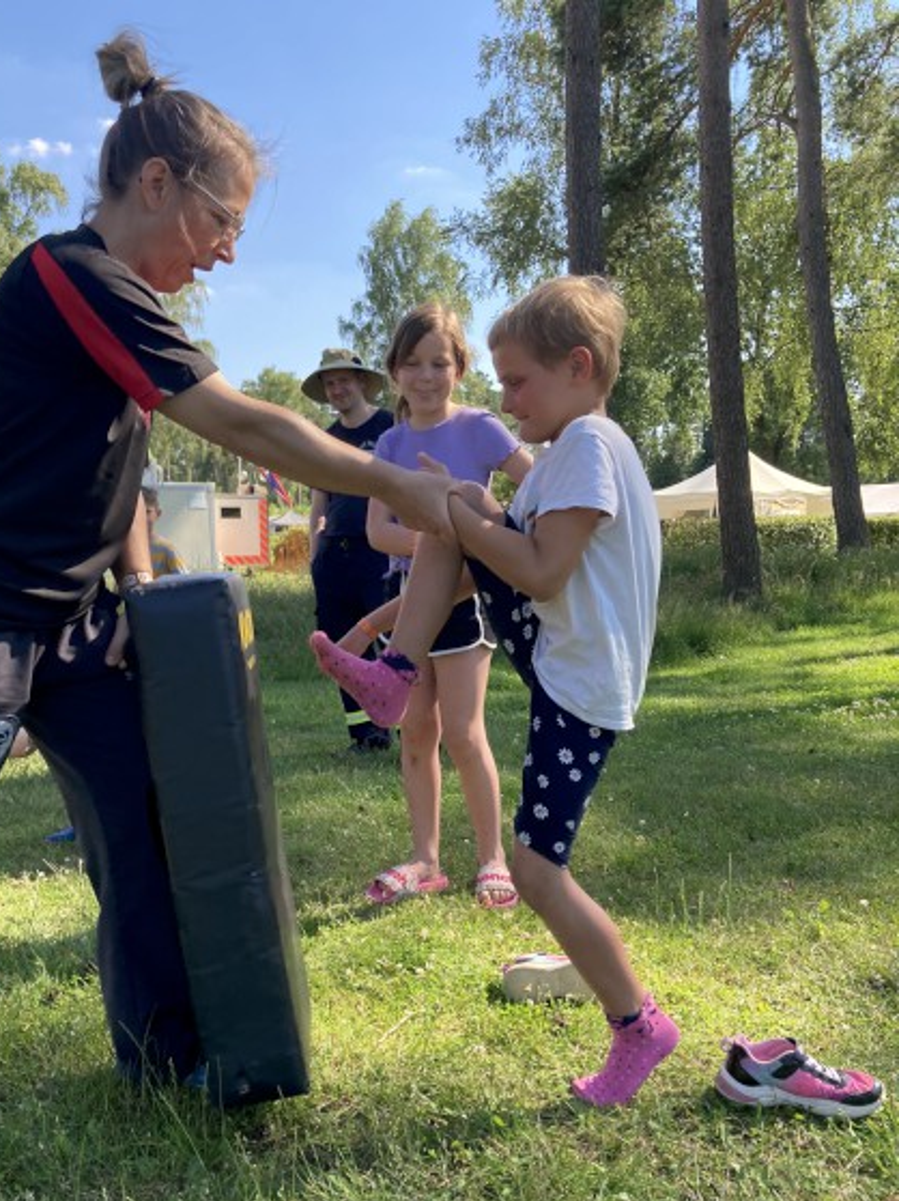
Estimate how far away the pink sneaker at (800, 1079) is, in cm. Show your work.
Edge pixels: (718, 1071), (885, 1094)
Physical span parallel to the image plane ≈ 35.9 cm
Span in the image = √((885 − 718)² + (1094 − 1071)²) = 169 px
Focal length ≈ 1090 px
Depth = focal length × physical span ÷ span in the image = 1090 × 35.9 ÷ 169 = 231.5 cm
